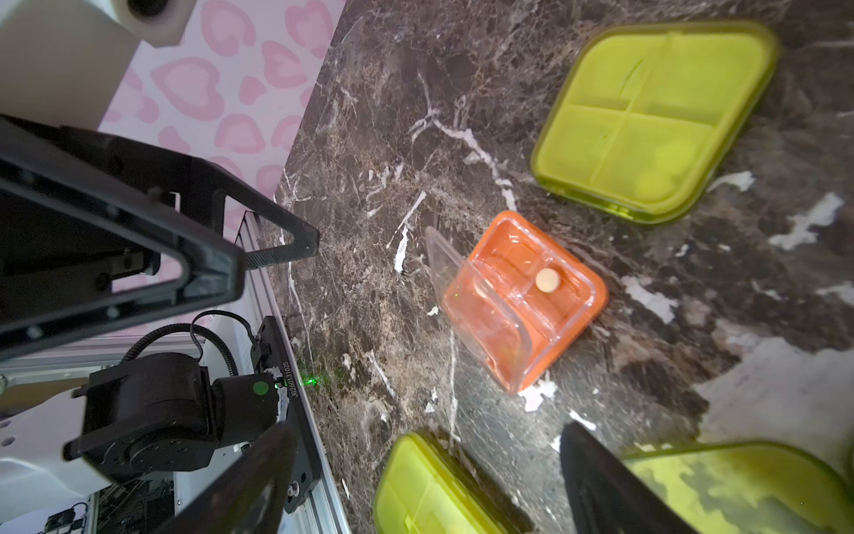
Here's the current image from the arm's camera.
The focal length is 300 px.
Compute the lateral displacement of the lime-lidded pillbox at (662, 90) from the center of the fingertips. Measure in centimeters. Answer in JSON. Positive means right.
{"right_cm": 9.2}
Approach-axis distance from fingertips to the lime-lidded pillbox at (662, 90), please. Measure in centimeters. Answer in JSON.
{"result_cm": 7.1}
